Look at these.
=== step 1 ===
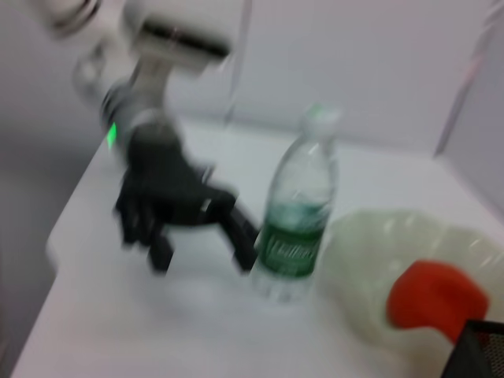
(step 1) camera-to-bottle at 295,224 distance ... 16.3in
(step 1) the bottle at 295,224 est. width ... 2.3in
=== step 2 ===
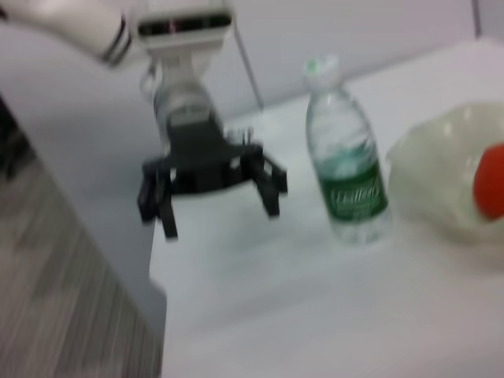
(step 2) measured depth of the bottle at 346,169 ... 16.3in
